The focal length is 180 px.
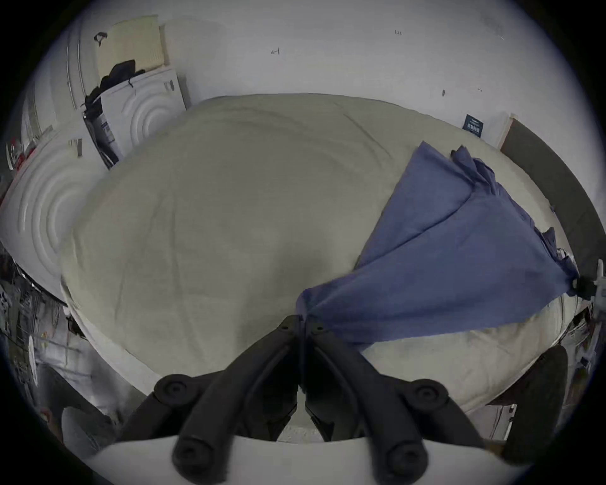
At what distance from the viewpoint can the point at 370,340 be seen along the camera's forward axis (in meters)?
0.12

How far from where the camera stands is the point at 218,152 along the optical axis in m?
0.29

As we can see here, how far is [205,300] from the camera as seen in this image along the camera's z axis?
5.68 inches

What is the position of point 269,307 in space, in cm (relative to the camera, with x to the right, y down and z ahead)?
(-2.9, 5.4, 14.3)

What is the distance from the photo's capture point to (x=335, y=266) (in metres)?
0.16

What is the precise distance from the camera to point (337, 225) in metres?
0.19

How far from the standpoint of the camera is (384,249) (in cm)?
16.9

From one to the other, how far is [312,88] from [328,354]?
1135 mm

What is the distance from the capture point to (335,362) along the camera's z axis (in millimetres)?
63

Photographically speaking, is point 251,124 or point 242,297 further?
point 251,124

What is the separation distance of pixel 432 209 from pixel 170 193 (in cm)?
39.1

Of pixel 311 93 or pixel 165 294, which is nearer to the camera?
pixel 165 294

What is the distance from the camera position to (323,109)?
45.6 cm

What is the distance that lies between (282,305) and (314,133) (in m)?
0.34

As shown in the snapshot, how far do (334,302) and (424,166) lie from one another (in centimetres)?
29.0

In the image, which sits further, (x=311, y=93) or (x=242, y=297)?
(x=311, y=93)

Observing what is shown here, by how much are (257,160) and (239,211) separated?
0.11 meters

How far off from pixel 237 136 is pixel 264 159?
0.457 ft

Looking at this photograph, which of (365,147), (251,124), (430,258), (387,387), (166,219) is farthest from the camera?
(251,124)

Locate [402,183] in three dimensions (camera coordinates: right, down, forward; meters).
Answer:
(0.146, -0.088, 0.230)

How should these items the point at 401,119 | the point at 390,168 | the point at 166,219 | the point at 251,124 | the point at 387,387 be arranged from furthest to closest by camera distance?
1. the point at 401,119
2. the point at 251,124
3. the point at 390,168
4. the point at 166,219
5. the point at 387,387

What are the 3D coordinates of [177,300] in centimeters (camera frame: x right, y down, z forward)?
(-12.3, 5.6, 14.2)

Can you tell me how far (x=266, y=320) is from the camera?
137 mm
